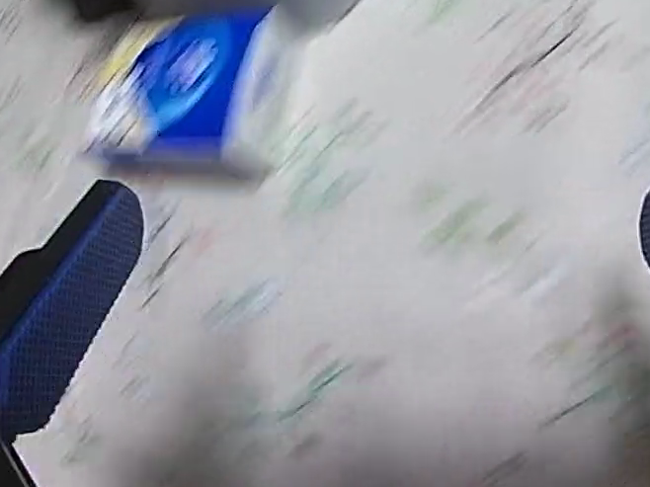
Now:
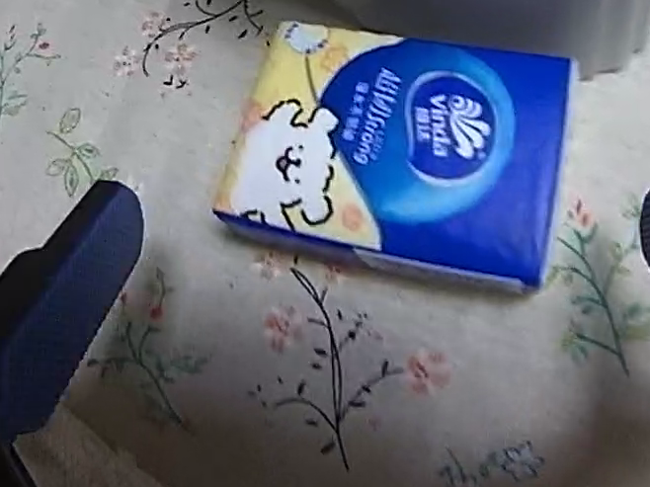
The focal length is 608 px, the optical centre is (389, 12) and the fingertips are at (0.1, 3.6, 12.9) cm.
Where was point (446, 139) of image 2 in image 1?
[184, 74]
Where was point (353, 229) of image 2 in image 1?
[134, 145]
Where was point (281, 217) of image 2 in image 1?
[104, 144]
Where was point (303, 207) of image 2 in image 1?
[110, 137]
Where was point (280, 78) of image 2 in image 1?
[112, 66]
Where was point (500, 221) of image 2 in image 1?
[208, 116]
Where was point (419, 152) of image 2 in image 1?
[169, 86]
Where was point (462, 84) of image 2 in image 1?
[204, 39]
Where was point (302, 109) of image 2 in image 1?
[117, 80]
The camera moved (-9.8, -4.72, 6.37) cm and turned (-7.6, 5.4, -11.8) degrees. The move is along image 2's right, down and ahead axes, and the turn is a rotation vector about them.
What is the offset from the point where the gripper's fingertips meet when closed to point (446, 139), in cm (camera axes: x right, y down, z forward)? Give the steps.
Same point in image 1: (184, 74)
Lens distortion: small
Without the rotation = (184, 74) rotated by (7.6, -5.4, 11.8) degrees = (118, -56)
Shift in x = 118 - 446 = -328 px
Pixels from centre = 118 - 389 = -271 px
Depth = (focal length * move right - pixels from centre * move ahead) / shift = (608 * (-9.8) - (-271) * 6.37) / (-328) = (-5958.4 - (-1726.27)) / (-328) = -4232.13 / (-328) = 12.9 cm
Right of the camera = (x - centre x) * depth / focal length = (446 - 389) * 12.9 / 608 = 1.2 cm
Down from the camera = (y - centre y) * depth / focal length = (139 - 12) * 12.9 / 608 = 2.7 cm
Offset = (right, down, depth) - fingertips = (1.2, 2.7, 12.9) - (0.1, 3.6, 12.9) = (1.1, -0.9, 0.0) cm
Would the fingertips close on that exact spot? yes
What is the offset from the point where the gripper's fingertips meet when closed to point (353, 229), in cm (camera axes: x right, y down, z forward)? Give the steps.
Same point in image 1: (134, 145)
Lens distortion: too large to triangulate
Depth: about 11.7 cm
Right of the camera: about -0.7 cm
Down from the camera: about 4.4 cm
Offset = (right, down, depth) - fingertips = (-0.7, 4.4, 11.7) - (0.1, 3.6, 12.9) = (-0.8, 0.8, -1.2) cm
Would the fingertips close on that exact spot? yes
